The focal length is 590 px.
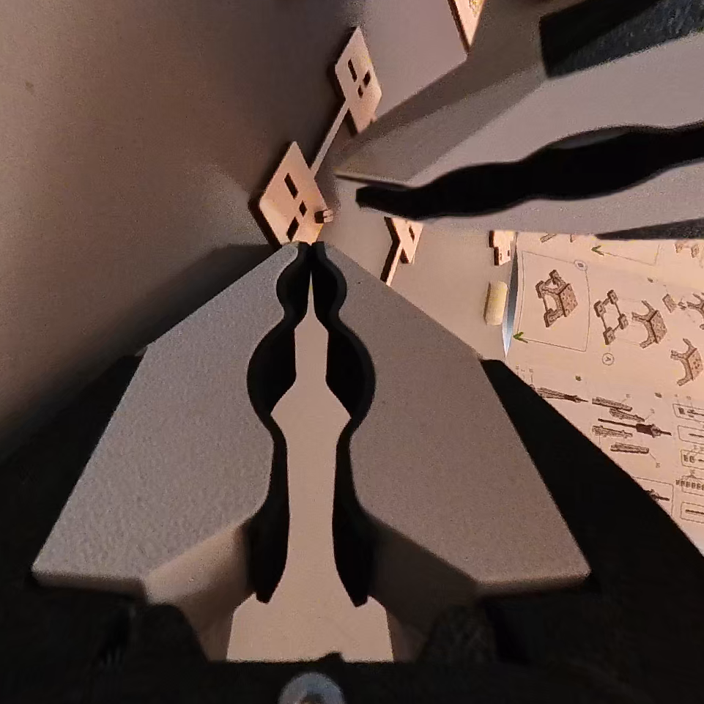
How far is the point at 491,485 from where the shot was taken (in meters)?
0.08

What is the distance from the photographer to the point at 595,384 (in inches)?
15.93

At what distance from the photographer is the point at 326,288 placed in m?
0.12

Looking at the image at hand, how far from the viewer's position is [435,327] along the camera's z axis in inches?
4.09

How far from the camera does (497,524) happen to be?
0.07m

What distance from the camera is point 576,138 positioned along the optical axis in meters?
0.15

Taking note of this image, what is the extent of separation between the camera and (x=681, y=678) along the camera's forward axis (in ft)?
0.20

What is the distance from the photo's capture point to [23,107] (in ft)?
0.28

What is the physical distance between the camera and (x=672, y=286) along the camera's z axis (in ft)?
1.45
